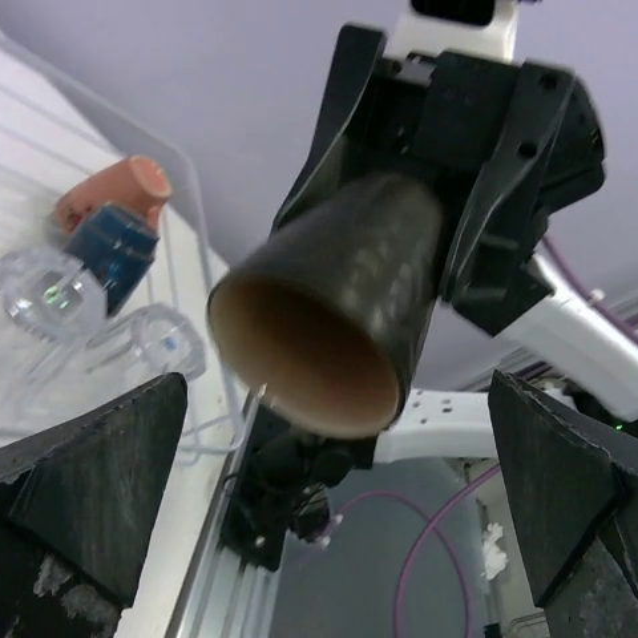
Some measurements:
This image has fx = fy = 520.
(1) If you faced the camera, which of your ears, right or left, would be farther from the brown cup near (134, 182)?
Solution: Left
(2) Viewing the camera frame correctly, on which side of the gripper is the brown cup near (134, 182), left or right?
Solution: Left
